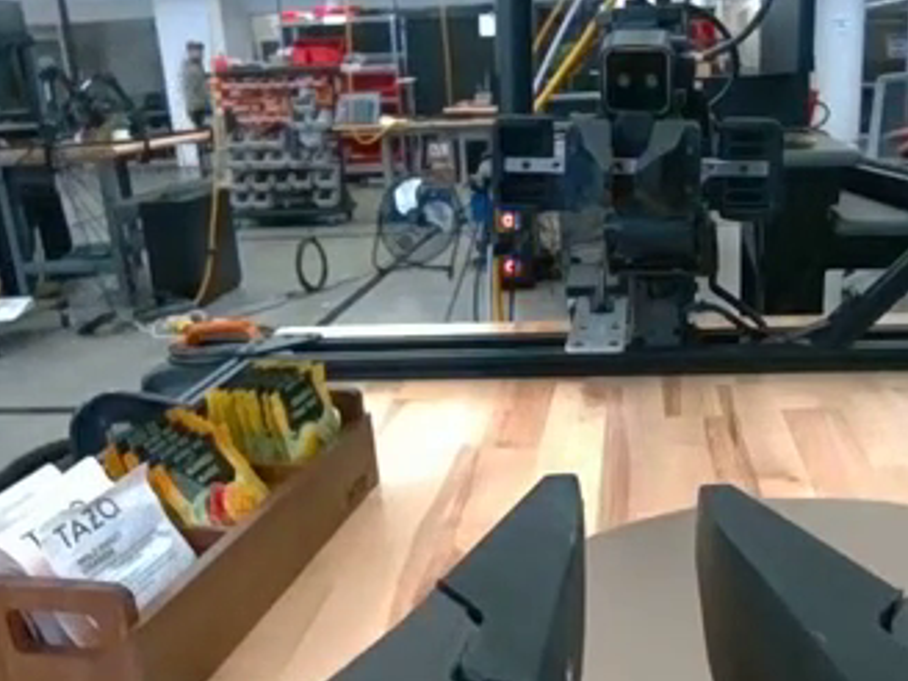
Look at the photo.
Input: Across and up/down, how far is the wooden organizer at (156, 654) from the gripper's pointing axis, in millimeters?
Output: Left: 184 millimeters / down: 189 millimeters
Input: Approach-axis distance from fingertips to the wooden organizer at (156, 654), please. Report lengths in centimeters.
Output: Approximately 21 centimeters
